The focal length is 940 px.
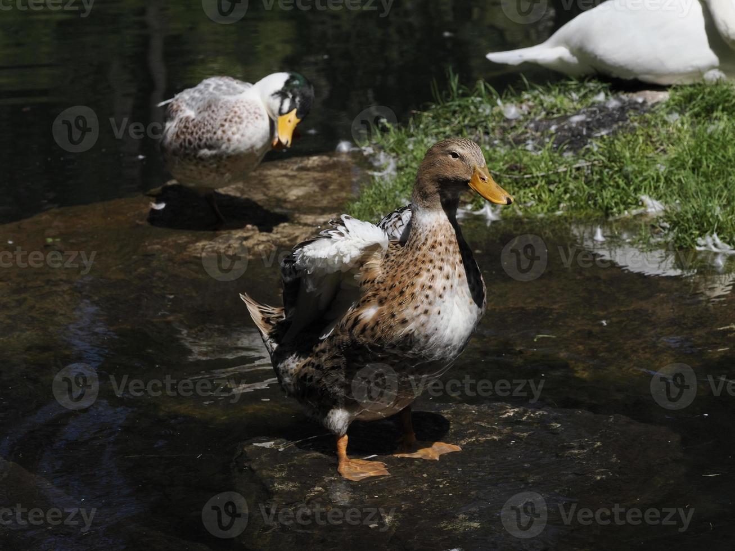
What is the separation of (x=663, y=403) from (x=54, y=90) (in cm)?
890

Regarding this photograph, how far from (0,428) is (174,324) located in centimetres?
145

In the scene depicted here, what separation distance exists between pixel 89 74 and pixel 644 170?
7.52 metres

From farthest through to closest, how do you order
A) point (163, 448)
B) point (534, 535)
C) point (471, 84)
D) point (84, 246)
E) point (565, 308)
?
point (471, 84)
point (84, 246)
point (565, 308)
point (163, 448)
point (534, 535)

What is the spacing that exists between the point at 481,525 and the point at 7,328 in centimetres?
345

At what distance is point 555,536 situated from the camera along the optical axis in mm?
3691

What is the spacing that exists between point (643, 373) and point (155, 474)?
2547 millimetres

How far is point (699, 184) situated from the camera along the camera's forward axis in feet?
22.4

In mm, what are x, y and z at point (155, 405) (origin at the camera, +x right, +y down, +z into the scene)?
(-1134, 693, 5047)

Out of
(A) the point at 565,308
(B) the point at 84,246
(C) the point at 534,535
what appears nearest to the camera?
(C) the point at 534,535

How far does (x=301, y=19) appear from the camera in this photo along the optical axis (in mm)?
14828

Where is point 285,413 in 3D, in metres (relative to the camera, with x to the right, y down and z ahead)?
(-0.43, 0.72, 4.93)

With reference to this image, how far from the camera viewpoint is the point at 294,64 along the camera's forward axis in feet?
40.1

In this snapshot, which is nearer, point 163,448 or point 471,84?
point 163,448

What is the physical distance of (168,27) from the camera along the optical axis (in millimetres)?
14484

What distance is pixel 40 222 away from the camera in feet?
25.4

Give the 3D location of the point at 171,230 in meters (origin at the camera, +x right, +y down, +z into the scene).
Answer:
(-1.56, -0.36, 7.54)

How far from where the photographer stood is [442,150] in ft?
12.9

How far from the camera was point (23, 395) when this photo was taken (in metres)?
5.11

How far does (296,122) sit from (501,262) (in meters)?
1.97

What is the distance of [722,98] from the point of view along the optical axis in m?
8.09

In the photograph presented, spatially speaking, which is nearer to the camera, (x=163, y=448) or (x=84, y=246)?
(x=163, y=448)

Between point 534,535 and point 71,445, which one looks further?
point 71,445
